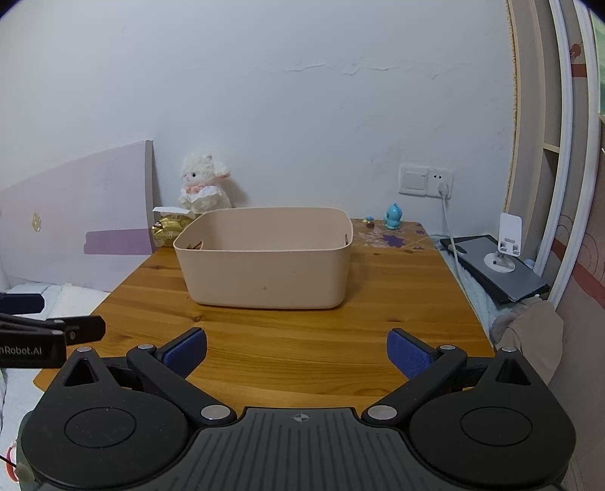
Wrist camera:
The wooden table seen at <303, 340> is how far from the camera? Tell me briefly.
=> It's roughly 412 mm from the lens.
the wall socket seen at <441, 185> or the beige plastic bin seen at <265, 264> nearer to camera
Tell me briefly.
=> the beige plastic bin
From this vantage point, how far off is the gold tissue pack seen at <170, 229>? Tell me briefly.
=> Close to 702 mm.
How far from the camera would you say the surface at <336, 97> is? Tell me briefly.
=> Maybe 690 mm.
Give me the depth of the surface at <366, 161>. Tell me briefly.
=> That's 772 mm.
Could you tell me how far apart the small blue figurine seen at <393, 217> and the wall socket seen at <441, 185> really are? Tell me briefly.
=> Approximately 199 mm.
Measure how far the white stand seen at <499, 264> and the wooden table seen at <303, 340> are from each other. Tell me briefly.
=> 600 mm
Ranking the surface at <527, 340> and the white stand seen at <499, 264> by distance from the camera, which comes out farther? Tell me briefly.
=> The white stand seen at <499, 264>.
